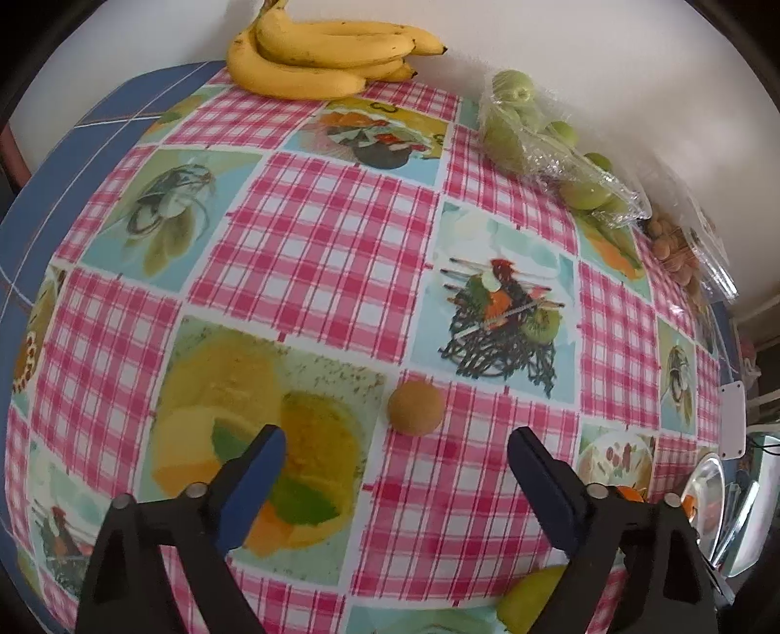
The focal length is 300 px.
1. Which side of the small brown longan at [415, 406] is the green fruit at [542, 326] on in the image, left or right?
right
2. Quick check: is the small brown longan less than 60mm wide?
yep
